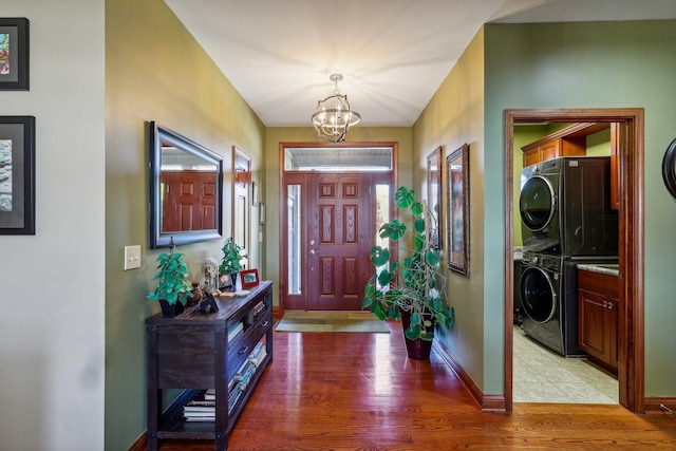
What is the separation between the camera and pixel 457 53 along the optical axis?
274 centimetres

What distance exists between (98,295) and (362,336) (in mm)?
2874

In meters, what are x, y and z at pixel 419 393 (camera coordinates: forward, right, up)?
(2.56, 0.64, -1.31)

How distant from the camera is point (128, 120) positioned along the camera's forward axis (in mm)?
1771

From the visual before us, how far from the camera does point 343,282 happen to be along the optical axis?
16.3ft

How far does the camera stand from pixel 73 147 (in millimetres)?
1620

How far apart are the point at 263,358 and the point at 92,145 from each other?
6.86 ft

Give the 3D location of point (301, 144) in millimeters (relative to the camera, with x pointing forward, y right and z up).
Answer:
(4844, -539, 1202)

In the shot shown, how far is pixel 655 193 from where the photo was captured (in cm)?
230

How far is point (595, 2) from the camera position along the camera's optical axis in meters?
2.12

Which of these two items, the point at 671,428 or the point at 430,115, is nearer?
the point at 671,428

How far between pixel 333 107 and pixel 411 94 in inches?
35.7

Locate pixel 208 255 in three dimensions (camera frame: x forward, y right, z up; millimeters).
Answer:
(2771, -1095, -250)

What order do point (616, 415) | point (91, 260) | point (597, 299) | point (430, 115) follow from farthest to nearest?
point (430, 115), point (597, 299), point (616, 415), point (91, 260)

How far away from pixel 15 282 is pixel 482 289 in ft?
9.04

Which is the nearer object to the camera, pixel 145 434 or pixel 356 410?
pixel 145 434

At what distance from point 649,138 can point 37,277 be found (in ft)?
12.6

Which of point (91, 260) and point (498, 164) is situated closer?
point (91, 260)

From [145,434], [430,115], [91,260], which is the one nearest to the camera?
[91,260]

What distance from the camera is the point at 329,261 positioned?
195 inches

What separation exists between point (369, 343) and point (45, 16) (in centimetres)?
358

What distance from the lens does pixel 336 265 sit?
4961 millimetres

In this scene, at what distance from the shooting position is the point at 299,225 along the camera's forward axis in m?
4.96
